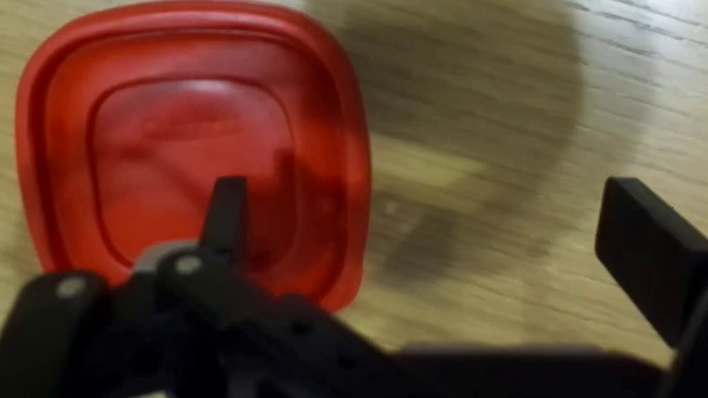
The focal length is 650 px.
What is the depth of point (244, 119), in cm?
21.2
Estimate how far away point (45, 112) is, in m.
0.213
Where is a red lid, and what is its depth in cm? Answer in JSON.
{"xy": [184, 92], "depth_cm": 21.0}
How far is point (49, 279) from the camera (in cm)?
10.7
